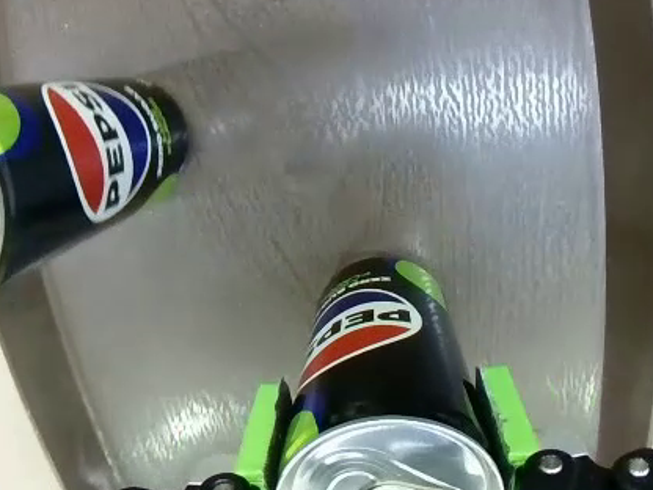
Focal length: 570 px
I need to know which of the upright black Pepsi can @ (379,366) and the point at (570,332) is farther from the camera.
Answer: point at (570,332)
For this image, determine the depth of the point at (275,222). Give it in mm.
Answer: 226
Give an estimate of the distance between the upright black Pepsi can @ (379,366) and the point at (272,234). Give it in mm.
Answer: 112
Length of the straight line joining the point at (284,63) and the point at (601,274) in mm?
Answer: 154
